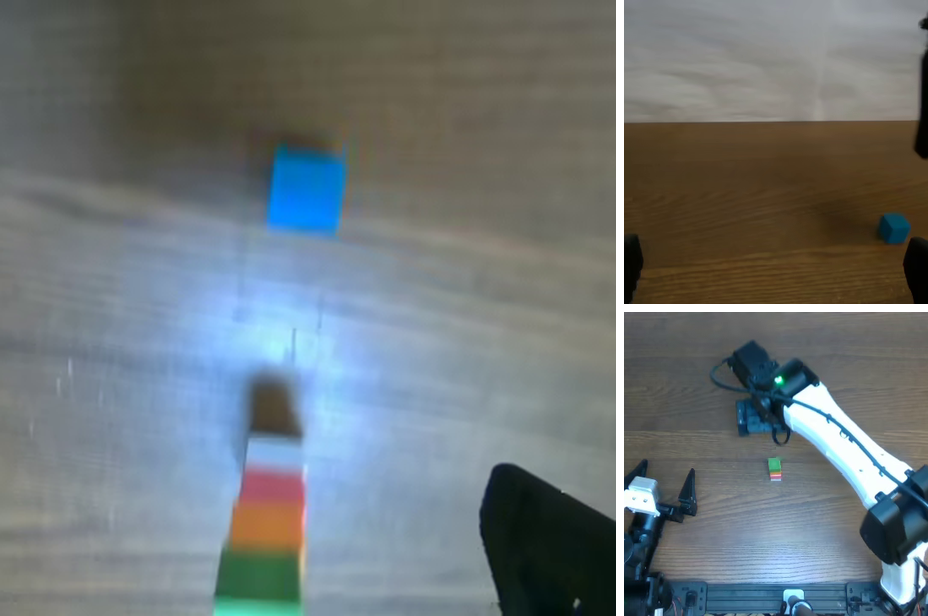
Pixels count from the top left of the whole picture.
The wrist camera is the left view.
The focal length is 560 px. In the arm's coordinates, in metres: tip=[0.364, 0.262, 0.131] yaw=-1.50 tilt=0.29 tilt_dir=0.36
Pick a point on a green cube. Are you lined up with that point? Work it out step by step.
Green cube: pixel (262, 579)
Where the gripper would land: (263, 312)
Error right in the image ≈ 0.006 m
Error up in the image ≈ -0.072 m
Image right, in the arm's axes = (cos(yaw), sin(yaw)) = (cos(-1.50), sin(-1.50)) = (0.071, -0.997)
Image up, in the arm's axes = (-sin(yaw), cos(yaw)) = (0.997, 0.071)
Move = error right × image right + error up × image up = 0.006 × (0.071, -0.997) + (-0.072) × (0.997, 0.071) = (-0.071, -0.011) m
New position = tip + move = (0.364, 0.262) + (-0.071, -0.011) = (0.293, 0.251) m
Distance to move = √((-0.071)² + (-0.011)²) = 0.072 m
Lined up (within 0.02 m)? 0.072 ≥ 0.02, so no
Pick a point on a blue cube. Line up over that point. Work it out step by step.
Blue cube: pixel (305, 191)
Where the gripper would land: (263, 312)
Error right in the image ≈ 0.015 m
Error up in the image ≈ 0.052 m
Image right, in the arm's axes = (cos(yaw), sin(yaw)) = (cos(-1.50), sin(-1.50)) = (0.071, -0.997)
Image up, in the arm's axes = (-sin(yaw), cos(yaw)) = (0.997, 0.071)
Move = error right × image right + error up × image up = 0.015 × (0.071, -0.997) + 0.052 × (0.997, 0.071) = (0.053, -0.011) m
New position = tip + move = (0.364, 0.262) + (0.053, -0.011) = (0.417, 0.251) m
Distance to move = √(0.053² + (-0.011)²) = 0.054 m
Lined up before moving (within 0.02 m)? 0.054 ≥ 0.02, so no
